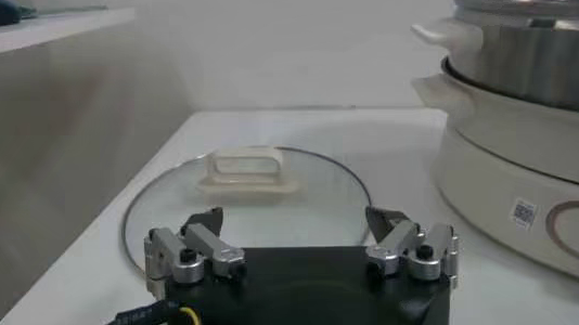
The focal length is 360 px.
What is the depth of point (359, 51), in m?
0.656
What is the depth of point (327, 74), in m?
0.678
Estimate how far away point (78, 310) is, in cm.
29.5
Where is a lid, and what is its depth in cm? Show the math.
Pixel: (306, 211)
Opposite edges: (125, 217), (364, 188)
Span in pixels = sqrt((364 - 125)^2 + (217 - 188)^2) = 241 px
Actual span: about 28.4 cm
Depth = focal length * actual span / span in pixels = 360 * 28.4 / 241 = 42.4 cm
